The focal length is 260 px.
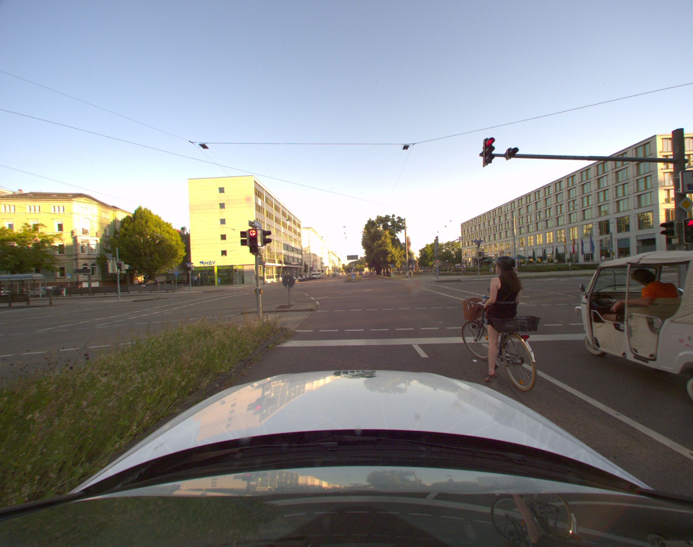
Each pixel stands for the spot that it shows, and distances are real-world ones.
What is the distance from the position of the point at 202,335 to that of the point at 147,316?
9.91 m

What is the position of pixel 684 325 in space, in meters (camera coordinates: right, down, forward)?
(3.73, 0.60, 2.91)

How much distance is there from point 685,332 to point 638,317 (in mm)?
598

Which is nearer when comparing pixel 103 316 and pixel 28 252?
pixel 103 316

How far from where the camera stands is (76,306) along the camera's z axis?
64.2 feet

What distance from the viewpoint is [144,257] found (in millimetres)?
46814

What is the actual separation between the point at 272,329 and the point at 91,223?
6199 centimetres

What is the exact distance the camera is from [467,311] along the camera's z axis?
4394 millimetres

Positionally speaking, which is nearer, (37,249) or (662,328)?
(662,328)

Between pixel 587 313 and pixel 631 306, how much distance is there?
0.61 meters

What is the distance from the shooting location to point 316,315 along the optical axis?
9.93m

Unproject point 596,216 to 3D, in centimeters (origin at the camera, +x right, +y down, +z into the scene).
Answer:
(5342, -1195, 5651)

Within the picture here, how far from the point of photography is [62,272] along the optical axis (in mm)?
43760

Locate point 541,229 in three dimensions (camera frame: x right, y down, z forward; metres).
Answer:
(53.72, -11.77, 73.36)

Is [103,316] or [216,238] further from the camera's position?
[216,238]

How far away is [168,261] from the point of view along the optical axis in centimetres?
5286

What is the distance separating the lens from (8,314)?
16636mm

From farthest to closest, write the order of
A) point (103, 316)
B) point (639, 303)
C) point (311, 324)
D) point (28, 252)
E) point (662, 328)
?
1. point (28, 252)
2. point (103, 316)
3. point (311, 324)
4. point (639, 303)
5. point (662, 328)

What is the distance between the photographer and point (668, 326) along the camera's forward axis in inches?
121

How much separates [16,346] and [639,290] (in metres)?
14.6

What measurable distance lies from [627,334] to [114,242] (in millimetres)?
60572

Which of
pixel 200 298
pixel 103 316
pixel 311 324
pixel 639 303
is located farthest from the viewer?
pixel 200 298

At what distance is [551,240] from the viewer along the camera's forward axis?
229ft
